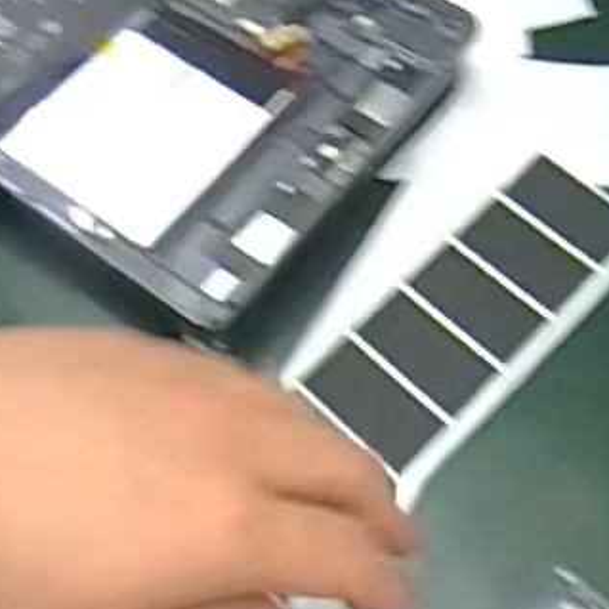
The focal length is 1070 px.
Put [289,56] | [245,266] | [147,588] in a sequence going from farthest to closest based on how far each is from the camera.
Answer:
[289,56]
[245,266]
[147,588]

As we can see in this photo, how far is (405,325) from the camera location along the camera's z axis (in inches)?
15.13

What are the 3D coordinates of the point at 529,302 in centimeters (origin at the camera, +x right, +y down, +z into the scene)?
(8.1, -0.1, 38.1)

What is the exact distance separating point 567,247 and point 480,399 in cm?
7.1

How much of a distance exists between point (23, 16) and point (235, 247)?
145 millimetres

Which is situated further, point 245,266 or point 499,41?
point 499,41

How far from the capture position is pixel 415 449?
1.190 feet

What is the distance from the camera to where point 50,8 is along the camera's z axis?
42.9 centimetres

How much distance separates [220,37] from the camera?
41.6cm

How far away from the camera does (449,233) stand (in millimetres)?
397

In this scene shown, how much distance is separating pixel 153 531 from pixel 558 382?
7.19 inches

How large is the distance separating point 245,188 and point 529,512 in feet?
0.48

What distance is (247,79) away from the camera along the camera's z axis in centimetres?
40.4

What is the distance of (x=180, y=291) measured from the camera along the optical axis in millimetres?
369

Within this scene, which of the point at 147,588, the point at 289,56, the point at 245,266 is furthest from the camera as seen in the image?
the point at 289,56

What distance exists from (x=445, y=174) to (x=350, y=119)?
4.4 cm

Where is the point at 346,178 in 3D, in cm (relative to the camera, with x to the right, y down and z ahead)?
(1.5, -4.6, 38.6)

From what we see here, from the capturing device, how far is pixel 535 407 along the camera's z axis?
1.193 feet

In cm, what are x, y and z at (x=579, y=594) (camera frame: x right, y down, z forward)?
(7.8, 8.2, 31.2)

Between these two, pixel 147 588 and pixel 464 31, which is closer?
pixel 147 588

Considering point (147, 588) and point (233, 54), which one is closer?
point (147, 588)

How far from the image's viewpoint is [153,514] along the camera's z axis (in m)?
0.23

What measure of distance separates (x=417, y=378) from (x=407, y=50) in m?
0.13
